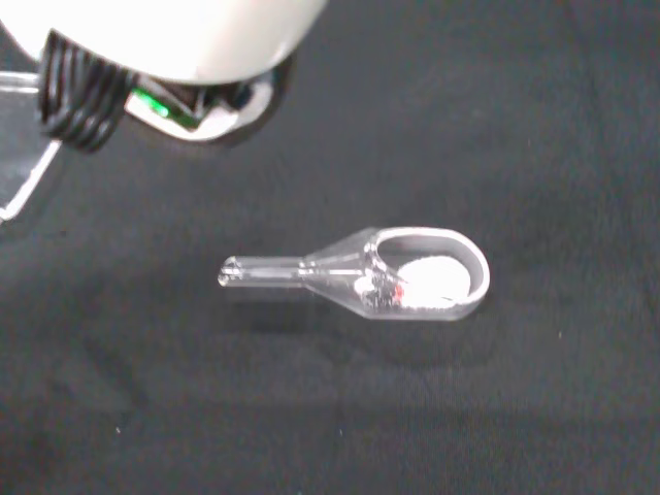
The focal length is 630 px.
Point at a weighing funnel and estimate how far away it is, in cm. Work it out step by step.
Pixel: (382, 272)
Edges: (218, 274), (490, 274)
Span in the image = 490 − 218 = 272 px
Real span ≈ 11.2 cm
Distance from the camera = focal length × real span / span in the image = 630 × 11.2 / 272 = 25.9 cm
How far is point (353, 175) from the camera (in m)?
0.299
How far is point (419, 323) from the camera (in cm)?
25.0
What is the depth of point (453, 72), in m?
0.338
